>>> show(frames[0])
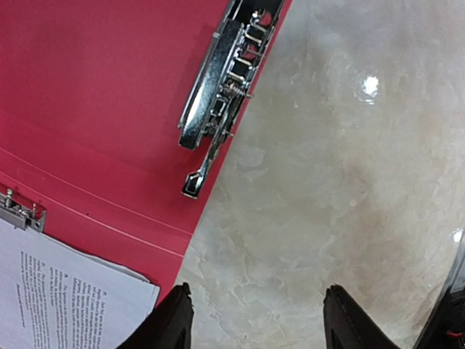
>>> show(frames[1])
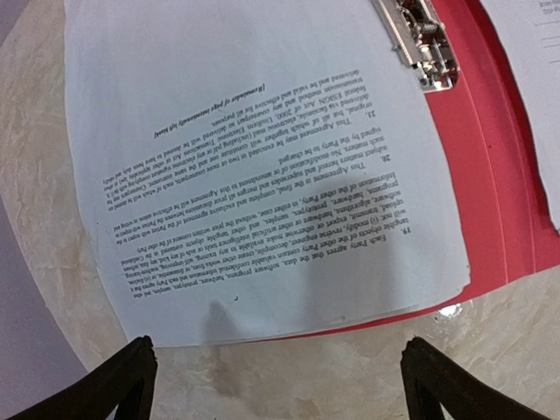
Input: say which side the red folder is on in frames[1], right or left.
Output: right
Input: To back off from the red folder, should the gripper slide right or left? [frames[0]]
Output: right
